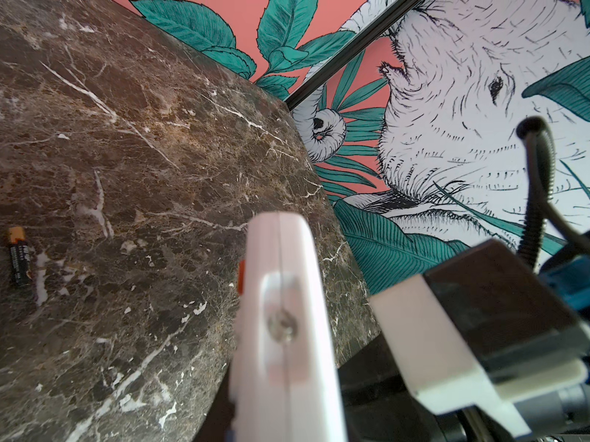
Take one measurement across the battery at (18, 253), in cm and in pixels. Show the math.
Real size ≈ 4.3 cm
Opposite edges: (15, 226), (23, 286)
Apparent size = √((23 − 15)² + (286 − 226)²) = 61 px
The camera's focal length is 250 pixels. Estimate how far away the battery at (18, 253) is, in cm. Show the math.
Distance = focal length × real size / apparent size = 250 × 4.3 / 61 = 17.6 cm
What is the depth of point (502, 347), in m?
0.064
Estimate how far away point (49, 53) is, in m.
0.276
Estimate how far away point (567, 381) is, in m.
0.063
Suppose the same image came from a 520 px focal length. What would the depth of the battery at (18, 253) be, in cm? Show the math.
Distance = focal length × real size / apparent size = 520 × 4.3 / 61 = 36.7 cm
